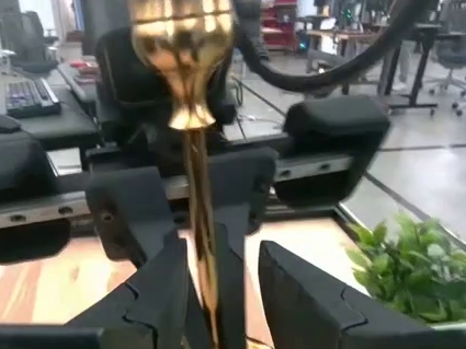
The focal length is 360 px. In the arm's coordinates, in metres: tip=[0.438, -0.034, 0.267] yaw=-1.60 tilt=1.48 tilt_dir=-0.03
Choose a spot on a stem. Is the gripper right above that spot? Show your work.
Stem: at (200, 246)
Spot straight below the gripper: (225, 253)
Gap right in the image ~ -0.007 m
Gap up in the image ~ 0.010 m
Image right, in the arm's axes = (cos(yaw), sin(yaw)) = (cos(-1.60), sin(-1.60)) = (-0.029, -1.000)
Image up, in the arm's axes = (-sin(yaw), cos(yaw)) = (1.000, -0.029)
Move = gap right * image right + gap up * image up = -0.007 * (-0.029, -1.000) + 0.010 * (1.000, -0.029) = (0.010, 0.007) m
Goal = tip + move = (0.438, -0.034) + (0.010, 0.007) = (0.448, -0.027) m
Distance to move = sqrt(0.010**2 + 0.007**2) = 0.012 m
Lined up (within 0.02 m)? 0.012 < 0.02, so yes
